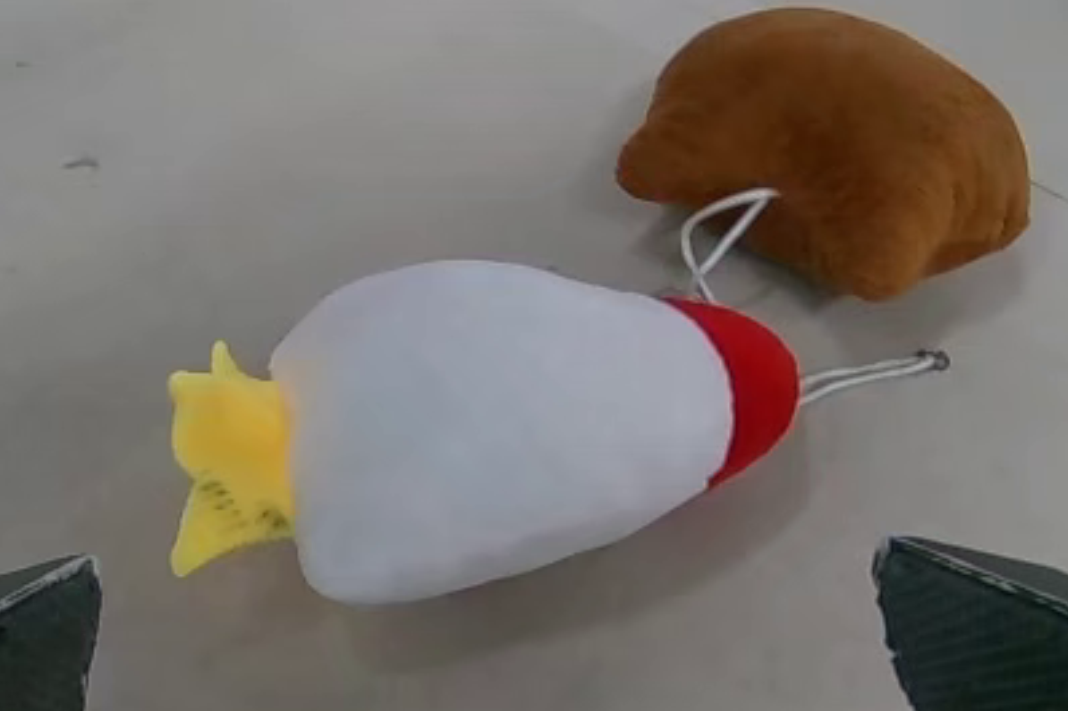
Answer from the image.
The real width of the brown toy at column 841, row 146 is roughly 0.057 m.
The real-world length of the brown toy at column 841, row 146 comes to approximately 0.089 m.
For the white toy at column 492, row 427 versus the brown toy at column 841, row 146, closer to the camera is the white toy.
